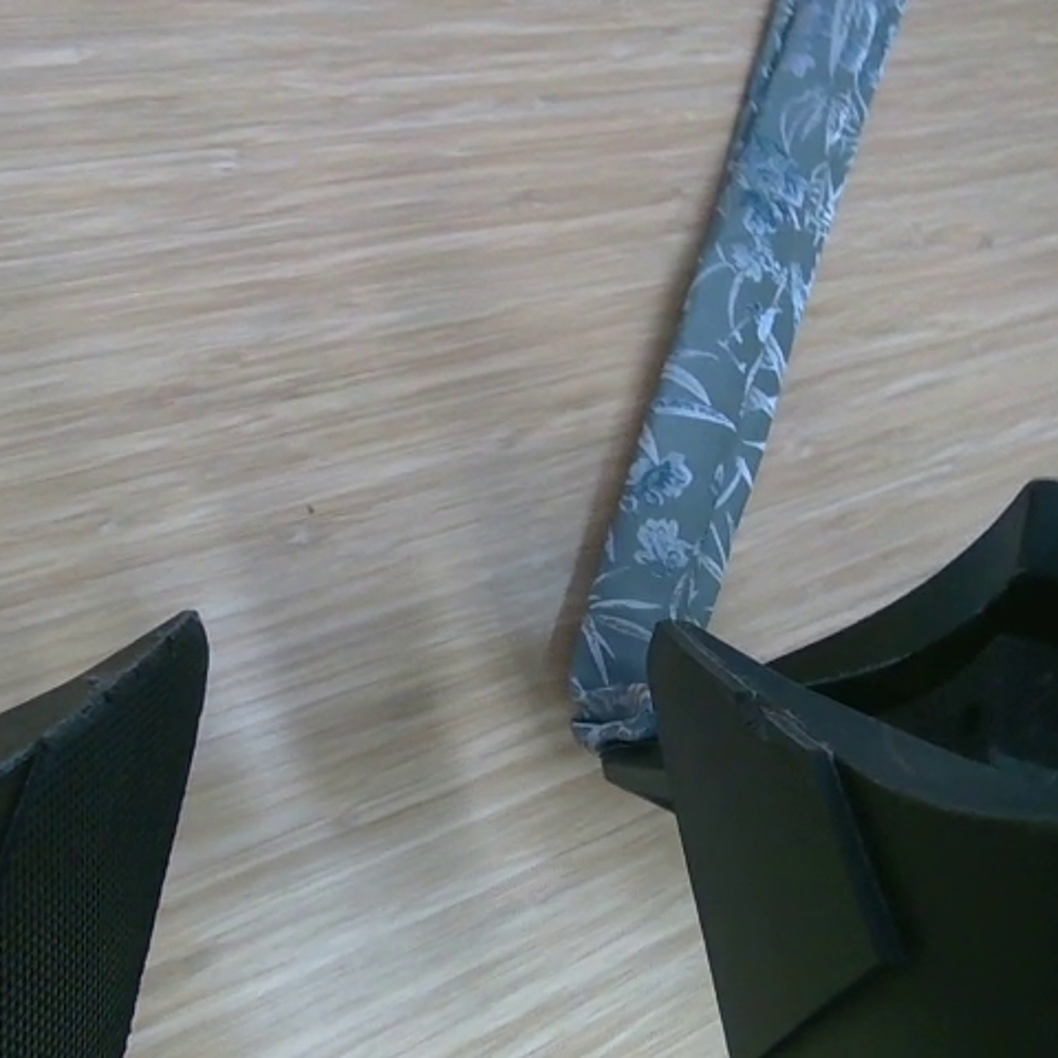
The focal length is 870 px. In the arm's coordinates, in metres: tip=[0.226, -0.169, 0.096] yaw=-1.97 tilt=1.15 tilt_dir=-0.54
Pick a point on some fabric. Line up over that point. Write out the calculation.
Fabric: pixel (821, 56)
Spot straight below the gripper: (337, 677)
Error right in the picture ≈ 0.161 m
Error up in the picture ≈ 0.220 m
Picture right, in the arm's axes = (cos(yaw), sin(yaw)) = (cos(-1.97), sin(-1.97)) = (-0.389, -0.921)
Picture up, in the arm's axes = (-sin(yaw), cos(yaw)) = (0.921, -0.389)
Move = error right · picture right + error up · picture up = 0.161 · (-0.389, -0.921) + 0.220 · (0.921, -0.389) = (0.140, -0.234) m
Target = tip + move = (0.226, -0.169) + (0.140, -0.234) = (0.366, -0.403) m
Distance to move = √(0.140² + (-0.234)²) = 0.273 m
Already lined up (within 0.02 m)? 0.273 ≥ 0.02, so no
